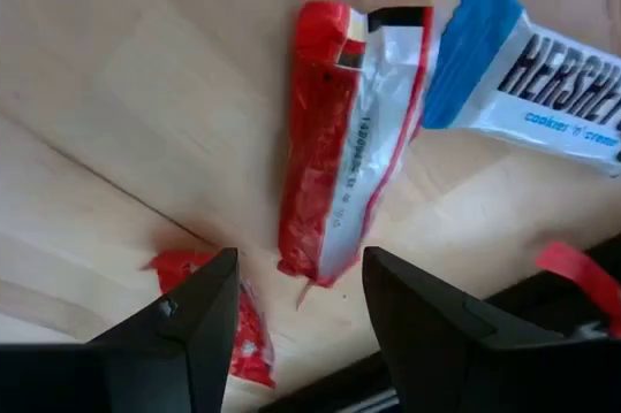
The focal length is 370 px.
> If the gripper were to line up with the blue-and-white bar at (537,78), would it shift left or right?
Right.
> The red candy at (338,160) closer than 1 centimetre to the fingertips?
No.
